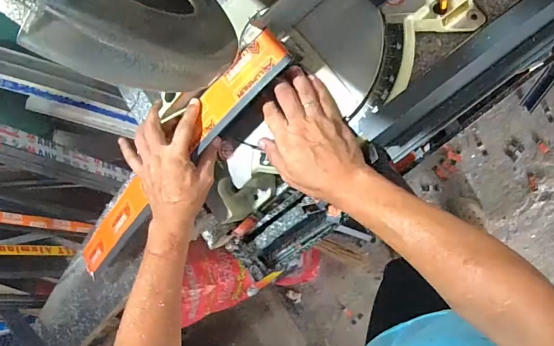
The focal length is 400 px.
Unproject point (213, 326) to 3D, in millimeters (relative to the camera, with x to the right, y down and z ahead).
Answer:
(-238, 548, 1362)

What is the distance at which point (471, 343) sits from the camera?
14.60 inches

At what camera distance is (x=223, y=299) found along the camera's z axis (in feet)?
3.572

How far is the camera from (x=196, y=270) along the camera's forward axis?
1.029 meters

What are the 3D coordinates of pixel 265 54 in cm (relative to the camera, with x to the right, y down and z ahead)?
(-1.4, -14.0, 45.9)

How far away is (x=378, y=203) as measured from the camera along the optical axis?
1.302ft

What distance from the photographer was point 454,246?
330 mm

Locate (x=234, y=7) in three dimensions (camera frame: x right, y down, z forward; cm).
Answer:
(-6.1, -23.0, 51.8)

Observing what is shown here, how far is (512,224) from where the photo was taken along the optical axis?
1118mm

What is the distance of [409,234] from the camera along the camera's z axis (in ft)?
1.207

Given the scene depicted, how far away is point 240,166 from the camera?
1.780 ft

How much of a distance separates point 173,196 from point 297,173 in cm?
16.0

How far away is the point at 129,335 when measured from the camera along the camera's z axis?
1.208 ft
